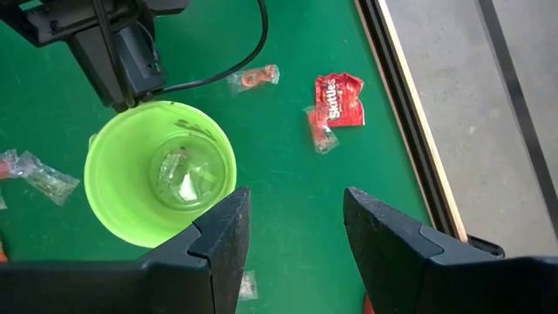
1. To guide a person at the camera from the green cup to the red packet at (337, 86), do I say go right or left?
Right.
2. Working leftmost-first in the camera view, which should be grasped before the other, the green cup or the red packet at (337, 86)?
The green cup.
